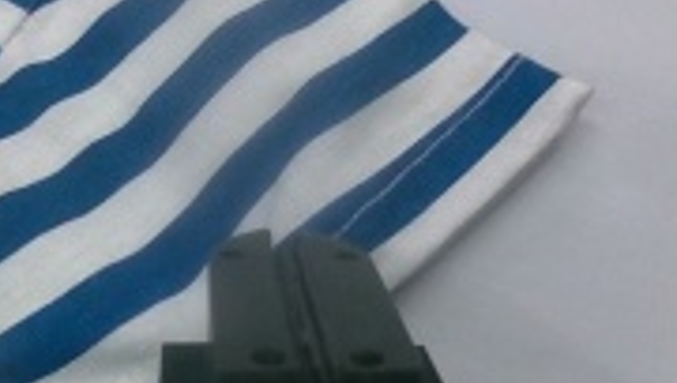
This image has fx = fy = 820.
**what is distance of the point at (340, 39) to the camera
Give it in centimeters.**
14.7

**Is it the case that the point at (99, 339) lies farther from the camera than the point at (652, 152)? (Y/N)**
N

**Give the depth of the point at (321, 107) relative to the camera. Give it in centimeters.**
13.8

**If I'm looking through this camera, how far away is the point at (355, 227)? Give it in centimeters.**
12.6

